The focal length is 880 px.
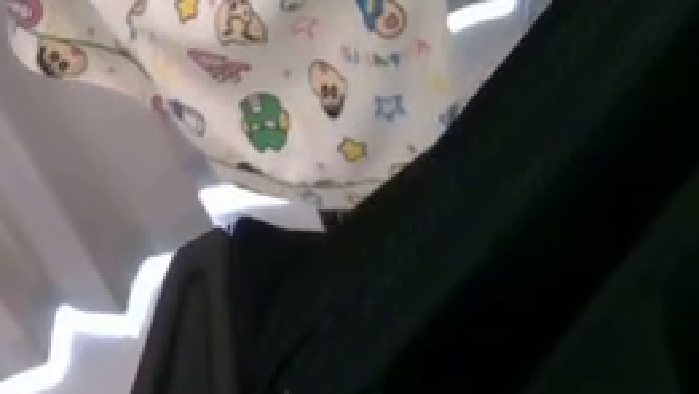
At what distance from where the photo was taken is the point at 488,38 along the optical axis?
1.795 m

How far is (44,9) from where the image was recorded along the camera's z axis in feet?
2.564

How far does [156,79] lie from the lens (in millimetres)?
745

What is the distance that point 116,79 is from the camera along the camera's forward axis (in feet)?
2.692

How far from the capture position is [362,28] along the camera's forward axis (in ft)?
2.007

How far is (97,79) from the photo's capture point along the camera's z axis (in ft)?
2.707

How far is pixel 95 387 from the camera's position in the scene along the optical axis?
53.42 inches
